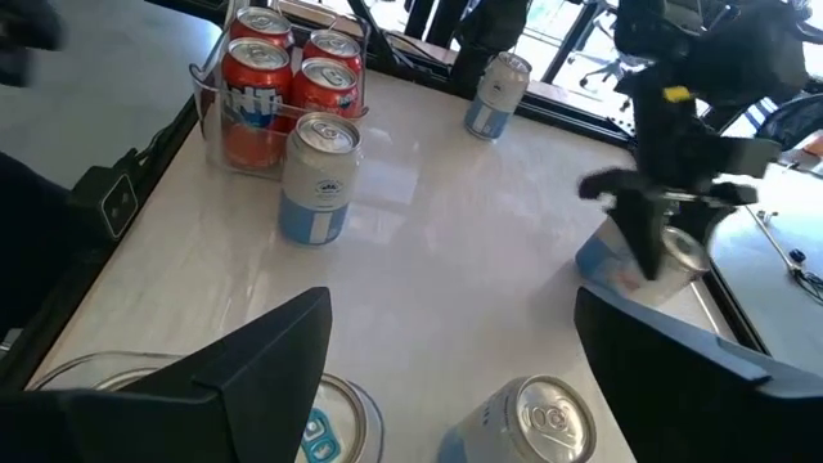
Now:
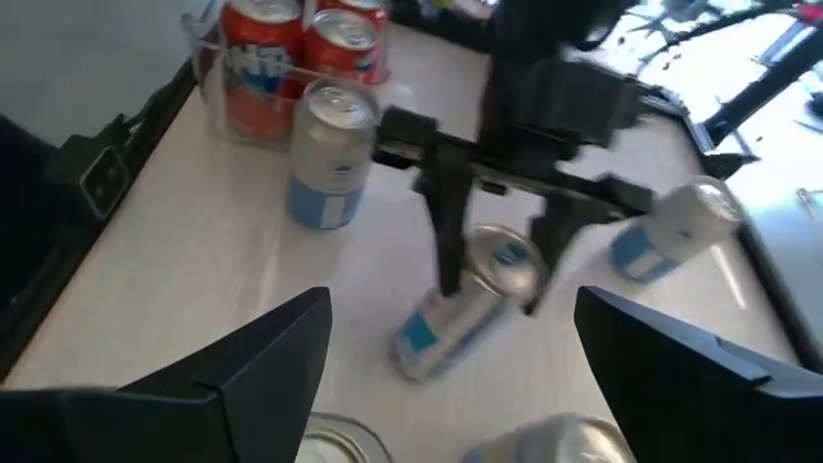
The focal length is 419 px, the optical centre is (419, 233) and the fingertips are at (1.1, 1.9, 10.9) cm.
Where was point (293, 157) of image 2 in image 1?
[285, 180]
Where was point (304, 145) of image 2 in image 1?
[294, 169]
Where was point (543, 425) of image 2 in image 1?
[506, 386]
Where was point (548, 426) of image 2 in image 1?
[510, 387]
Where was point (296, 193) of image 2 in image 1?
[287, 212]
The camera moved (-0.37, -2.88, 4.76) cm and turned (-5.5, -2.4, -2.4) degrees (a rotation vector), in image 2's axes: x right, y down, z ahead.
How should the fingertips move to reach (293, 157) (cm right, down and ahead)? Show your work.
Match in image 1: (285, 180)
Lens distortion: small
Without the rotation = (285, 180) rotated by (5.5, 2.4, 2.4) degrees = (305, 134)
Shift in y = 134 - 157 = -23 px
Pixels from centre = 134 - 233 = -99 px
Depth = (focal length * move down - pixels from centre * move ahead) / shift = (419 * (-2.88) - (-99) * 4.76) / (-23) = (-1206.72 - (-471.24)) / (-23) = -735.48 / (-23) = 32.0 cm
Right of the camera = (x - centre x) * depth / focal length = (293 - 419) * 32.0 / 419 = -9.6 cm
Down from the camera = (y - centre y) * depth / focal length = (157 - 233) * 32.0 / 419 = -5.8 cm
Offset = (right, down, depth) - fingertips = (-9.6, -5.8, 32.0) - (1.1, 1.9, 10.9) = (-10.7, -7.7, 21.1) cm
Is that point where the fingertips would close? no
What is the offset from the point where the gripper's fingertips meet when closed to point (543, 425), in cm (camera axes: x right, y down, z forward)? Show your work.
Match in image 1: (506, 386)
Lens distortion: small
Without the rotation = (506, 386) rotated by (5.5, 2.4, 2.4) degrees = (516, 347)
Shift in y = 347 - 425 = -78 px
Pixels from centre = 347 - 233 = 114 px
Depth = (focal length * move down - pixels from centre * move ahead) / shift = (419 * (-2.88) - 114 * 4.76) / (-78) = (-1206.72 - 542.64) / (-78) = -1749.36 / (-78) = 22.4 cm
Right of the camera = (x - centre x) * depth / focal length = (543 - 419) * 22.4 / 419 = 6.6 cm
Down from the camera = (y - centre y) * depth / focal length = (425 - 233) * 22.4 / 419 = 10.3 cm
Offset = (right, down, depth) - fingertips = (6.6, 10.3, 22.4) - (1.1, 1.9, 10.9) = (5.5, 8.4, 11.5) cm
Is that point where the fingertips would close? no
